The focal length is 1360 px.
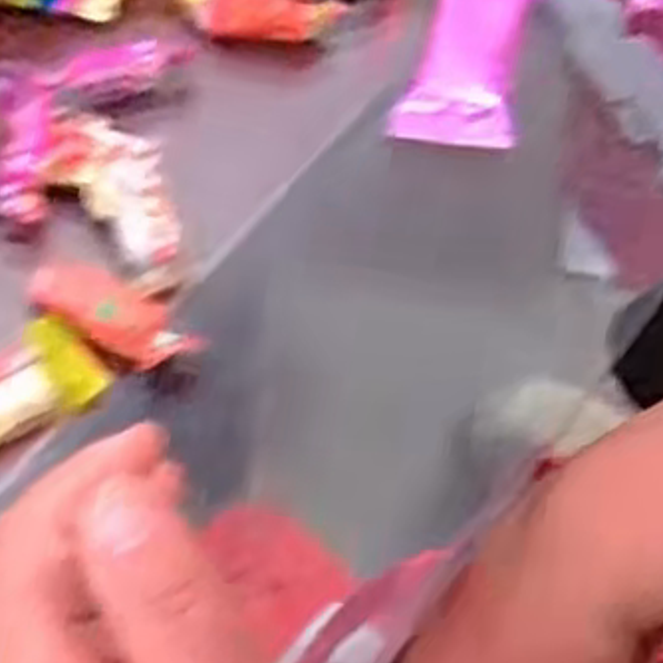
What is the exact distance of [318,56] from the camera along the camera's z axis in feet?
1.836

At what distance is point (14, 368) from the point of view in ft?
1.453

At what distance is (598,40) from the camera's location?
1059mm

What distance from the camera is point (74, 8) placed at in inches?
21.27

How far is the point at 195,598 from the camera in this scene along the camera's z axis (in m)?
0.259

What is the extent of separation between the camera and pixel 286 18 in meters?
0.539

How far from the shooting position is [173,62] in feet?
1.738

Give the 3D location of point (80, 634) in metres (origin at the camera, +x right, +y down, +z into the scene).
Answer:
(-0.052, 0.063, 0.278)

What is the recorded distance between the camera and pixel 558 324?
1.075m

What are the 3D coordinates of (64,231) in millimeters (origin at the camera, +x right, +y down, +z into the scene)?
(-97, -36, 494)

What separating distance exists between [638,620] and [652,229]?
2.080 feet

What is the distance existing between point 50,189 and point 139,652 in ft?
0.868

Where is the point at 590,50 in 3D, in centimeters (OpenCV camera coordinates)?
(19.7, -21.3, 106.5)

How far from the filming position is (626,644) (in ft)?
1.495

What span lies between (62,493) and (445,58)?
0.288m
